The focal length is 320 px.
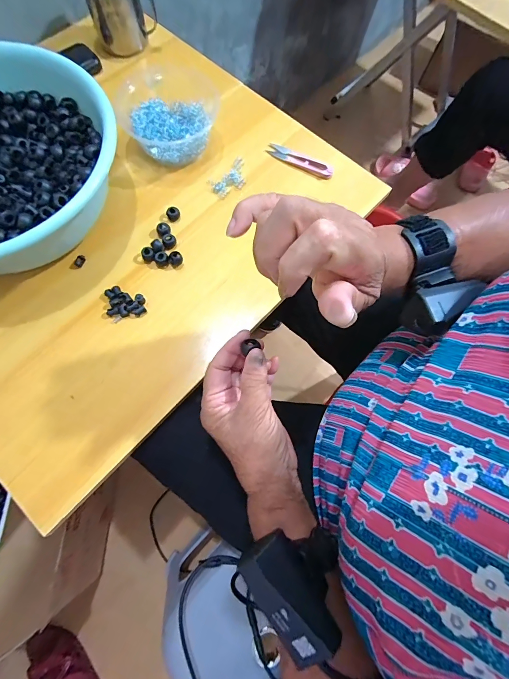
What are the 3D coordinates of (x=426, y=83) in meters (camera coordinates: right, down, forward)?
(0.689, -1.026, 1.269)

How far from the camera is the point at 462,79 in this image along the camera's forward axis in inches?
41.30

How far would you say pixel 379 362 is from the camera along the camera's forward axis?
1.050 ft

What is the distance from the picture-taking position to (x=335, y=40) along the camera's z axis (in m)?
1.147

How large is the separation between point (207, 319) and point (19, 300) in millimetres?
230

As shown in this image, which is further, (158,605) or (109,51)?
(158,605)

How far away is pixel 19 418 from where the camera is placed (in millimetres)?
344

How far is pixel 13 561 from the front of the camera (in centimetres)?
46.3

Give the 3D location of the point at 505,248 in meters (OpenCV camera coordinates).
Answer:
(0.201, -0.073, 0.254)

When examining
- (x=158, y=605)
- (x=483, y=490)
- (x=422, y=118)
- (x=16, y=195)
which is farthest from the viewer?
(x=422, y=118)

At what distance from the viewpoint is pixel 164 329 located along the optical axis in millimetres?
387

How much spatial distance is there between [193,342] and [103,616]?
725mm

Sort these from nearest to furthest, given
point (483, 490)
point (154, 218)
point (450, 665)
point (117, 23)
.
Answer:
point (450, 665) → point (483, 490) → point (154, 218) → point (117, 23)

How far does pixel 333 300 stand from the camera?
180mm

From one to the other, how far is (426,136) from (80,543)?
46.95 inches

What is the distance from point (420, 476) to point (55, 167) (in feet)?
1.463

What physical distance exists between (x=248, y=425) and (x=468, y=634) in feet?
0.536

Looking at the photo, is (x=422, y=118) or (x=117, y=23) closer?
(x=117, y=23)

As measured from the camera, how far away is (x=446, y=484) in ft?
0.571

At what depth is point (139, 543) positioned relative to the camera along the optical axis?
2.469 feet

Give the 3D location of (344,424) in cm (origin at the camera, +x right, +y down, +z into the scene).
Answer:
(8.6, 8.1, 30.4)
